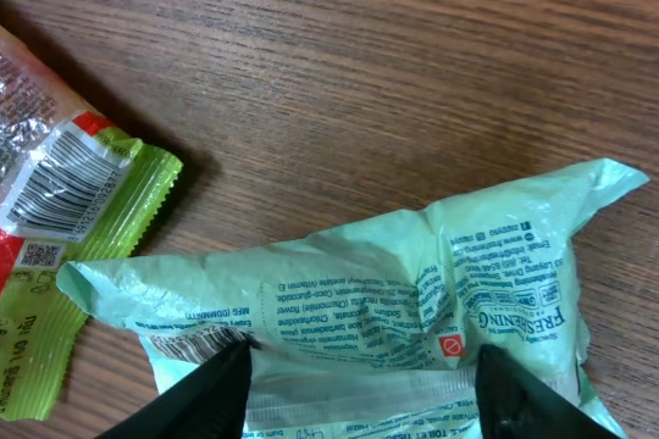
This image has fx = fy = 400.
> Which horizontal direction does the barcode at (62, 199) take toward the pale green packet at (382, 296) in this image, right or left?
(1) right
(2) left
1
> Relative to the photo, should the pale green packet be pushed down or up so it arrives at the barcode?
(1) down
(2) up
2
